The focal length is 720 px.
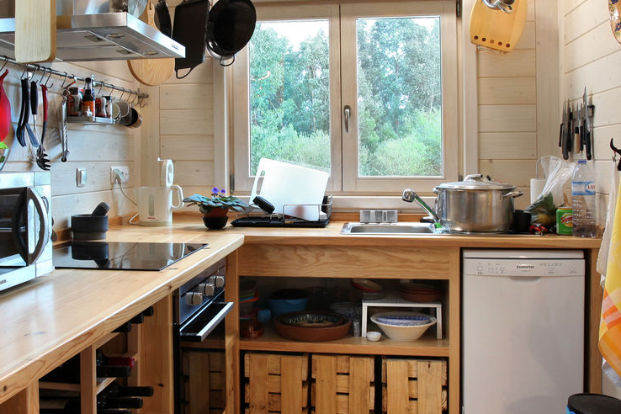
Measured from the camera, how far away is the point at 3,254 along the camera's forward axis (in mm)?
1580

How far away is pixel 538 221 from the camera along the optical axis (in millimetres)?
3173

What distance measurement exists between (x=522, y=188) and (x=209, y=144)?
156cm

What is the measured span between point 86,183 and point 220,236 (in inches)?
24.1

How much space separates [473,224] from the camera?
3.13 meters

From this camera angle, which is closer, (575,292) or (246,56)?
(575,292)

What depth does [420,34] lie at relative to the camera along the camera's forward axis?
12.3 feet

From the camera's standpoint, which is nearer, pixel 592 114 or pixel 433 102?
pixel 592 114

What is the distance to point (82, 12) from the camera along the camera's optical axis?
7.23 ft

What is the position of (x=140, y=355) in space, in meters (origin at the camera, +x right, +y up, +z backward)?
(-0.47, -0.41, -1.97)

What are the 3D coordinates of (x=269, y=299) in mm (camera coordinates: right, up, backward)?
(-201, -436, -3421)

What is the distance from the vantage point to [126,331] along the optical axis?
6.10ft

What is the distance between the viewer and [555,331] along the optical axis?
9.87 ft

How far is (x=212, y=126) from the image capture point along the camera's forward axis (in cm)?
373

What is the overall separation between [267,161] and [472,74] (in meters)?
1.07

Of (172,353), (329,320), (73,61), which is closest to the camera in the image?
(172,353)

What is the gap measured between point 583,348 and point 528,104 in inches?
47.8

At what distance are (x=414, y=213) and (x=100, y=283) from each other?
2.22 m

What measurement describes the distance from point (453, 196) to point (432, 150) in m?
0.65

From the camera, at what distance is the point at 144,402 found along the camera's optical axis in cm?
199

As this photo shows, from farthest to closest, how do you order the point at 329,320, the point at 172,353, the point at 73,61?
the point at 329,320 → the point at 73,61 → the point at 172,353

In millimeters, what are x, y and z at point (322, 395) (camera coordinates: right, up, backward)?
(41, -795, -3125)
